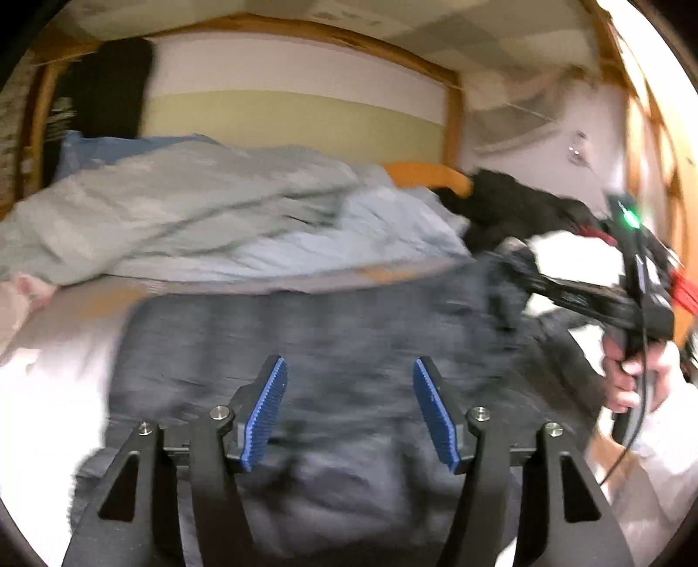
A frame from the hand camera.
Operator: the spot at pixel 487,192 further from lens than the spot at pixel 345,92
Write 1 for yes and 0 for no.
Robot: 0
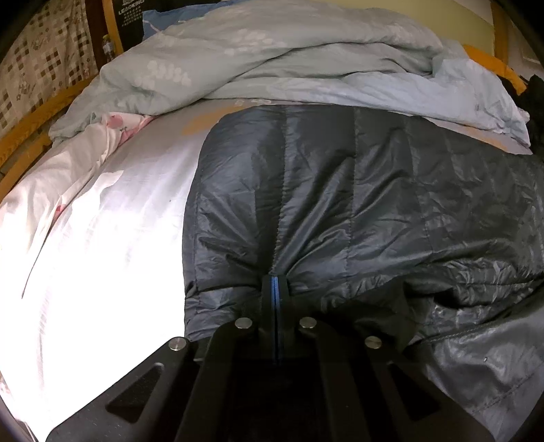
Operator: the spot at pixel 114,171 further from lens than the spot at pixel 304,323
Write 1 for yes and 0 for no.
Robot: 1
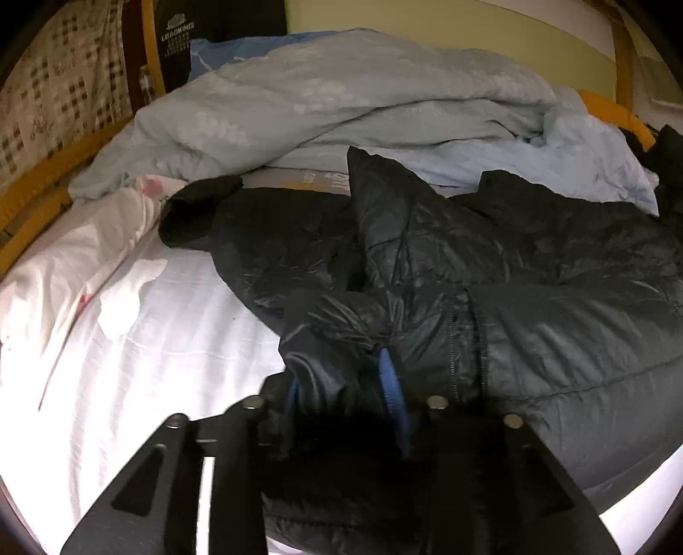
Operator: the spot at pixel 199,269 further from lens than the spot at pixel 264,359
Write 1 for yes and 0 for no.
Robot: 1
